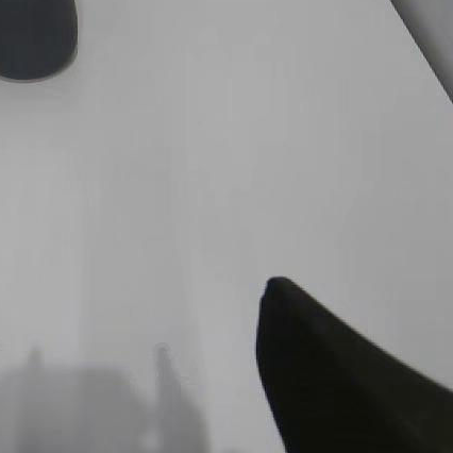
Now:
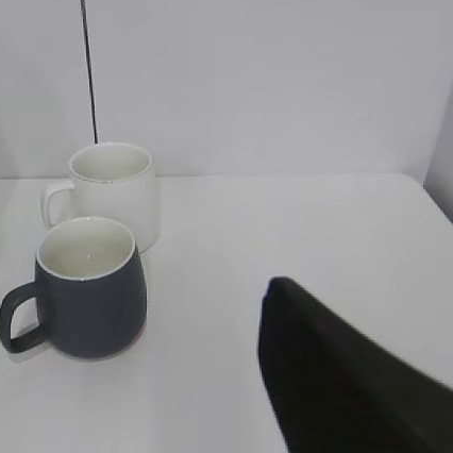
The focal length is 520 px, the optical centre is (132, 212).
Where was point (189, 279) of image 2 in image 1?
[122, 18]
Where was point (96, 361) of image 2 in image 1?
[29, 83]
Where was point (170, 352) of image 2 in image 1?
[100, 78]
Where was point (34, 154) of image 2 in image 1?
out of view
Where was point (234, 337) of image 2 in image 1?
[161, 66]
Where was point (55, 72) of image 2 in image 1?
out of view
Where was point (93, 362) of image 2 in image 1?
[26, 84]
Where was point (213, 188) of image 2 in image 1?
out of view
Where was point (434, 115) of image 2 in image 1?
out of view
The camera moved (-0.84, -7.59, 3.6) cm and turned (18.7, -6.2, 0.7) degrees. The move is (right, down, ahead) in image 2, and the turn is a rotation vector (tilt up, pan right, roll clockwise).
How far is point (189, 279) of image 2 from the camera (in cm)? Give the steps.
Same point in image 1: (122, 18)
Lens distortion: small
Without the rotation = (122, 18) rotated by (-18.7, 6.2, -0.7) degrees = (177, 196)
Parallax in y = 196 - 279 = -83 px
Pixels from centre = 196 - 212 = -16 px
Depth = (focal length × move down - pixels from centre × move ahead) / parallax = (520 × (-7.59) - (-16) × 3.6) / (-83) = (-3946.8 - (-57.6)) / (-83) = -3889.2 / (-83) = 46.9 cm
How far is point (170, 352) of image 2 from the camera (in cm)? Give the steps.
Same point in image 1: (100, 78)
Lens distortion: small
Without the rotation = (100, 78) rotated by (-18.7, 6.2, -0.7) degrees = (156, 251)
Parallax in y = 251 - 352 = -101 px
Pixels from centre = 251 - 212 = 39 px
Depth = (focal length × move down - pixels from centre × move ahead) / parallax = (520 × (-7.59) - 39 × 3.6) / (-101) = (-3946.8 - 140.4) / (-101) = -4087.2 / (-101) = 40.5 cm
